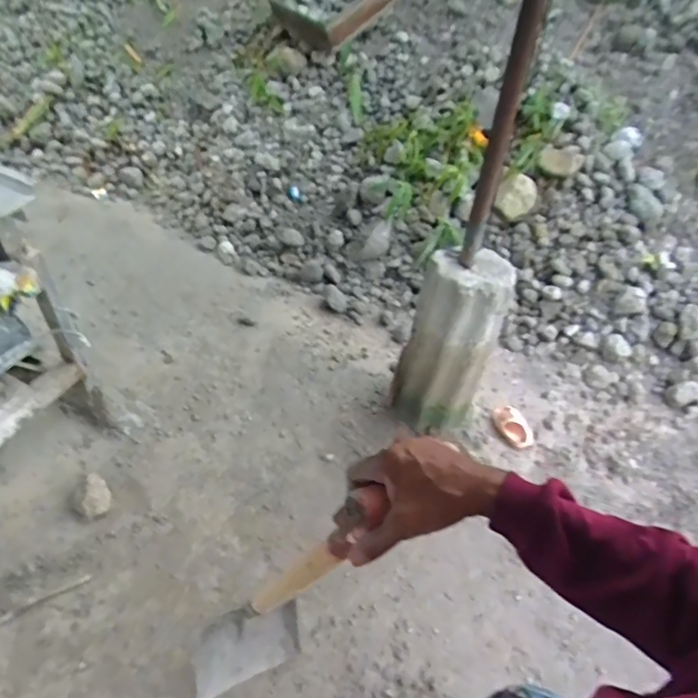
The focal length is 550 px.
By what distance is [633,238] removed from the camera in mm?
2255

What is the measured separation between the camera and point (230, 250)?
242.9 centimetres

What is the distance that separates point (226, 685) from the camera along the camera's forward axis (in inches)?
49.29

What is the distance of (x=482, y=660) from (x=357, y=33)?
2.509 meters

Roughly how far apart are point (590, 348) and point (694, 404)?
41.6 centimetres

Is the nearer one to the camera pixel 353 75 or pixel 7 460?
pixel 7 460

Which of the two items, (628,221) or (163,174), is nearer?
(628,221)

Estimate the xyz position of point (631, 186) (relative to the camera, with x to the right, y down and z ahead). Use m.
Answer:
(1.198, -0.687, 2.343)

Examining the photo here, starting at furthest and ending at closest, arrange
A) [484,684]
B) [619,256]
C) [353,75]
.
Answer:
[353,75]
[619,256]
[484,684]

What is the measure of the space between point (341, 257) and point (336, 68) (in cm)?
90.6

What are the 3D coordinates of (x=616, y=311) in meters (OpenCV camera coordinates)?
(1.061, -0.147, 2.191)

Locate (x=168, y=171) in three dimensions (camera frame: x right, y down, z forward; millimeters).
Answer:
(-886, -875, 2721)

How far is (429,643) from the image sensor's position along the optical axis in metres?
1.384

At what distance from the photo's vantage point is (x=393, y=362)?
2.056 m

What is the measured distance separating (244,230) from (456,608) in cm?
174.2

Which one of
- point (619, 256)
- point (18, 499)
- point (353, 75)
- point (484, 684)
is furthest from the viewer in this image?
point (353, 75)

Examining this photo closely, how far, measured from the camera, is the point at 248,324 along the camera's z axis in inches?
82.25

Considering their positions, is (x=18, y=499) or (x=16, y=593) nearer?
(x=16, y=593)

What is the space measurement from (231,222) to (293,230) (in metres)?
0.289

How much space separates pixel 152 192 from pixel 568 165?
191.6cm

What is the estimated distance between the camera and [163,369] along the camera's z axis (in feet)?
6.443

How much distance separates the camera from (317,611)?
138.5 centimetres

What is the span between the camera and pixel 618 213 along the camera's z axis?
7.472ft
